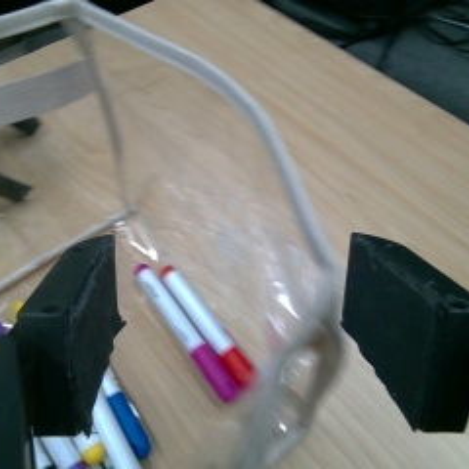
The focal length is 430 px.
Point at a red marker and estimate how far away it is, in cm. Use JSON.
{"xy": [237, 364], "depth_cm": 31.3}
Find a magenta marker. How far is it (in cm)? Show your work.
Location: (200, 350)
Edges: (140, 264), (233, 399)
Span in the image = √((233 - 140)² + (399 - 264)²) = 164 px
Actual span ≈ 13.3 cm
Depth = focal length · actual span / span in the image = 430 · 13.3 / 164 = 34.9 cm
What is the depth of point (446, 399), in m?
0.075
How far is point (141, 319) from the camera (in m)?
0.351
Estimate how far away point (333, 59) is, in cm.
54.7
